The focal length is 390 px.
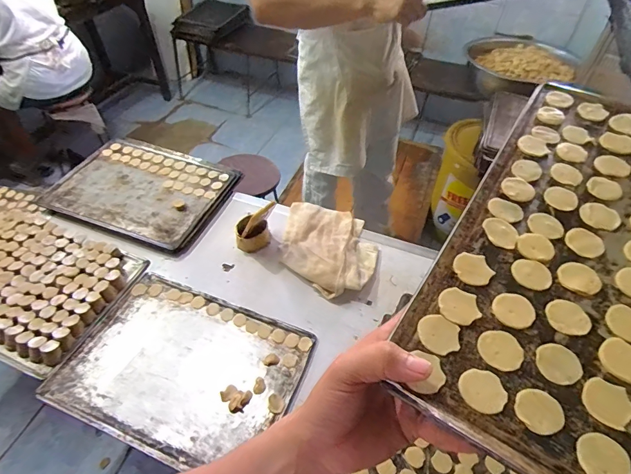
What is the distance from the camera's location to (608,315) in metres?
0.303

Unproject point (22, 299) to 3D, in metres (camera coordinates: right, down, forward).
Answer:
(-0.641, 0.137, 0.845)

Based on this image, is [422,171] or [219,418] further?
[422,171]

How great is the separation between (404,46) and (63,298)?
248.1 centimetres

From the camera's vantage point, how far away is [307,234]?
1000mm

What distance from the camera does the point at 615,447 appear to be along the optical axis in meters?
0.245

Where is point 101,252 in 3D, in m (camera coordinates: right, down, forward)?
(-0.515, 0.038, 0.929)

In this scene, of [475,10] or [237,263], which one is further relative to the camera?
[475,10]

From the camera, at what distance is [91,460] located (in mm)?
1349

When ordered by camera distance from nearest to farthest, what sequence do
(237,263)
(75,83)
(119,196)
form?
(237,263) → (119,196) → (75,83)

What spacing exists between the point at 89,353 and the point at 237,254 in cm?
38.0

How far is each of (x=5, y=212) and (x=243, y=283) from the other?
983 millimetres

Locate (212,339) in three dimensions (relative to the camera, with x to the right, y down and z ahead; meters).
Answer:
(-0.226, 0.225, 0.846)

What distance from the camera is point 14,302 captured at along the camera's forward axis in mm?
842

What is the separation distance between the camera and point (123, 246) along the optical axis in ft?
3.147

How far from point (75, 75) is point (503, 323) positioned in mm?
2218

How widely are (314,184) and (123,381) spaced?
0.953 metres

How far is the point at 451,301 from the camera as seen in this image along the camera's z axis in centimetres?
31.2

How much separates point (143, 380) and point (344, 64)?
906 mm

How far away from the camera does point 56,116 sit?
2131 mm

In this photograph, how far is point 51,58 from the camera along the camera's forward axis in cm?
172.6

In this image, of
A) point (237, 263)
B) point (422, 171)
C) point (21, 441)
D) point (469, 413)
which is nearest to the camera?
point (469, 413)

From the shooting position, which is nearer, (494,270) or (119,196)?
(494,270)
